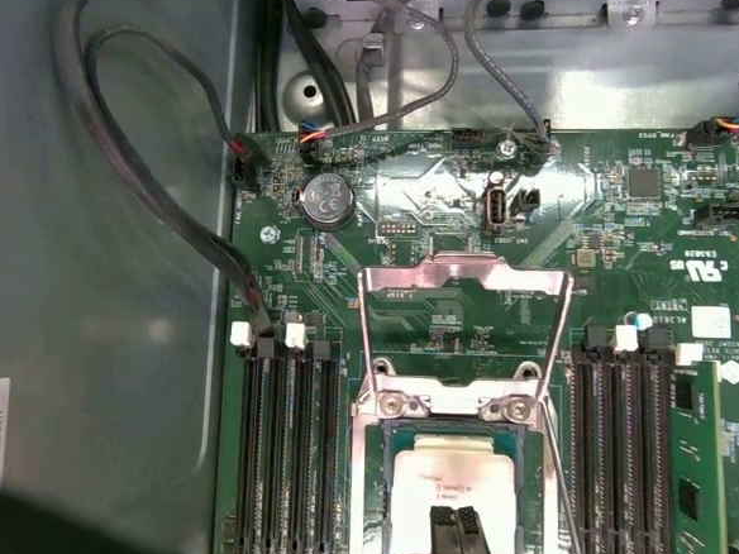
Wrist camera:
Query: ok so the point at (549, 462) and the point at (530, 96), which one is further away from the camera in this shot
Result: the point at (530, 96)
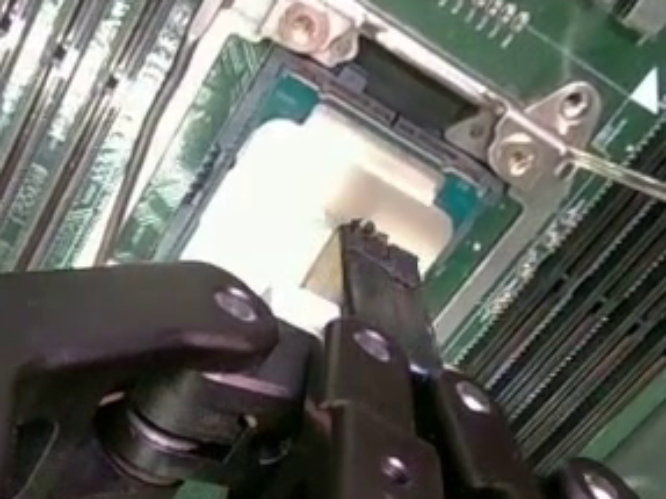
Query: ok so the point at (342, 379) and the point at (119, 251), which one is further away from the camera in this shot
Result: the point at (119, 251)
